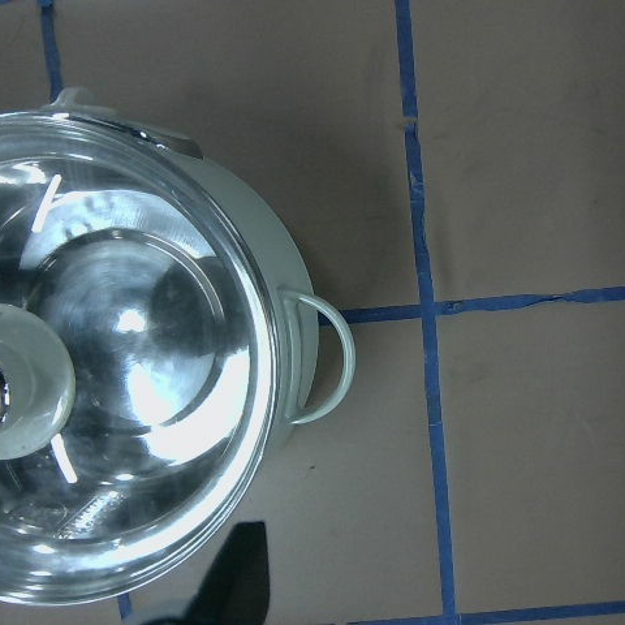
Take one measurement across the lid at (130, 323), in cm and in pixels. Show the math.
Real span ≈ 23.1 cm
Opposite edges: (130, 136), (130, 589)
Span in the image = 589 − 136 = 453 px
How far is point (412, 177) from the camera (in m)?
0.421
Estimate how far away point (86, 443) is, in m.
0.396
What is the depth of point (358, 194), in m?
0.423
